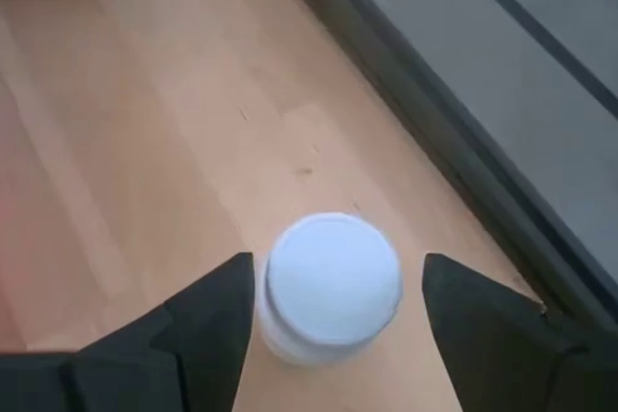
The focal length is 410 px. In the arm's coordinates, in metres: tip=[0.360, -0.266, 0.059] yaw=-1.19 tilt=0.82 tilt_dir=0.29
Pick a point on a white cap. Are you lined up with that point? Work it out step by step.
White cap: pixel (332, 266)
Spot straight below the gripper: (339, 284)
Offset right in the image: about -0.002 m
Offset up in the image: about 0.002 m
Image right, in the arm's axes = (cos(yaw), sin(yaw)) = (cos(-1.19), sin(-1.19)) = (0.372, -0.928)
Image up, in the arm's axes = (-sin(yaw), cos(yaw)) = (0.928, 0.372)
Move = offset right * image right + offset up * image up = -0.002 * (0.372, -0.928) + 0.002 * (0.928, 0.372) = (0.001, 0.003) m
Target = tip + move = (0.360, -0.266) + (0.001, 0.003) = (0.361, -0.263) m
Length of the move = sqrt(0.001^2 + 0.003^2) = 0.003 m
Lined up (within 0.02 m)? 0.003 < 0.02, so yes
